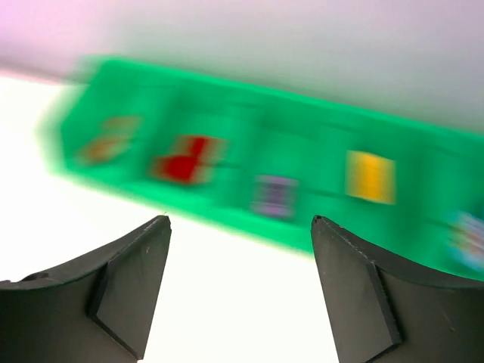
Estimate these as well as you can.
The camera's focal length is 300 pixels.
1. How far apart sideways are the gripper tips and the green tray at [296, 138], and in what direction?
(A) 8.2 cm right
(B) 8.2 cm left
(A)
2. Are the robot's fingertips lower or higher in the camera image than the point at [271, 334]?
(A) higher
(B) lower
(A)
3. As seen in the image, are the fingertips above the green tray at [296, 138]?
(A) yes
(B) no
(B)
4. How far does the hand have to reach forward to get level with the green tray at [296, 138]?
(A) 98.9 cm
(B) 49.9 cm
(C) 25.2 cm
(C)
